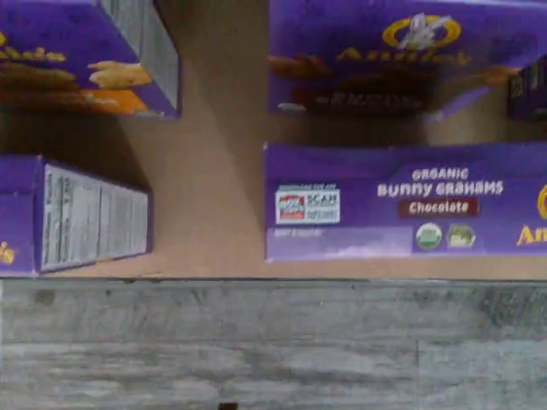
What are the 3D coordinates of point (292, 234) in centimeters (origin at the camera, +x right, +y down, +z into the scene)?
(0.5, 0.8, 19.9)

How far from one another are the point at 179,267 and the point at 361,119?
0.183 meters

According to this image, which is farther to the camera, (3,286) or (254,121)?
(3,286)

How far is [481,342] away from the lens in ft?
1.547

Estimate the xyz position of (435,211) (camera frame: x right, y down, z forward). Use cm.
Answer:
(5.9, -0.1, 19.9)

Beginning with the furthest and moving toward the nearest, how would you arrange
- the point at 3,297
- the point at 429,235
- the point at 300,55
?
the point at 3,297 > the point at 300,55 > the point at 429,235

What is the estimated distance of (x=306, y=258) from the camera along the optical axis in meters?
0.200

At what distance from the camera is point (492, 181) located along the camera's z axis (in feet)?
0.653

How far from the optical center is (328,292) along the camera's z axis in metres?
0.470

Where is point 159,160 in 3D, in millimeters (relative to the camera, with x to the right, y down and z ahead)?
(-94, -42, 399)

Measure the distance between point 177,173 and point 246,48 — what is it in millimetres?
112

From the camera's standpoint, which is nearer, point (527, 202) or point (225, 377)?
point (527, 202)

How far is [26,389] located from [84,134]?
0.774 feet

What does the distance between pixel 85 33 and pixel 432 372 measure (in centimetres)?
39.6

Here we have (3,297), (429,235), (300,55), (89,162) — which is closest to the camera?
(429,235)

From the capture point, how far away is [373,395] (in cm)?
46.7

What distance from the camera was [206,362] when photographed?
464mm

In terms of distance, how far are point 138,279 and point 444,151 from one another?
27.8 cm

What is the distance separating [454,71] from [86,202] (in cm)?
20.4

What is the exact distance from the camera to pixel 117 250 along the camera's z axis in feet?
1.002

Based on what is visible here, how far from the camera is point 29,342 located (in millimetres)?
460

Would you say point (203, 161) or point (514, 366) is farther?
point (514, 366)

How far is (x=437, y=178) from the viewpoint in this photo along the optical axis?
19.8 cm
